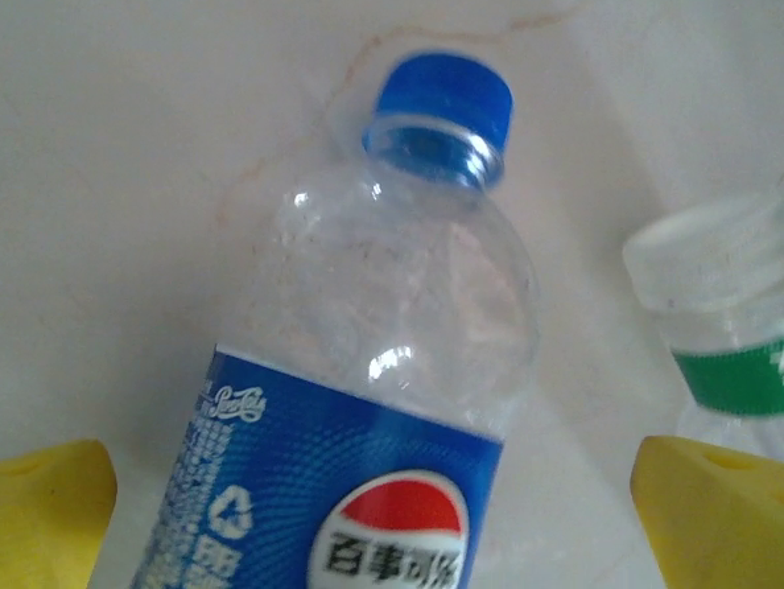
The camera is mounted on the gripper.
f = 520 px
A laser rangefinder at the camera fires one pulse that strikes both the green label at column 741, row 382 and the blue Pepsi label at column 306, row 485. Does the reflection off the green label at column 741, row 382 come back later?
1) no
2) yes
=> 2
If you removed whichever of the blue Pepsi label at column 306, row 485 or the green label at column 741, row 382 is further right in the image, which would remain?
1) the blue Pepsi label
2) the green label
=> 1
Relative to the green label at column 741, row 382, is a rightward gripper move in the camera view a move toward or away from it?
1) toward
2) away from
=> 1
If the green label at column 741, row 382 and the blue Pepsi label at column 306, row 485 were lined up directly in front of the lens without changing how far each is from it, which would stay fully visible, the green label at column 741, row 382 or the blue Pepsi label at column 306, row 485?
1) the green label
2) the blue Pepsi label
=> 2
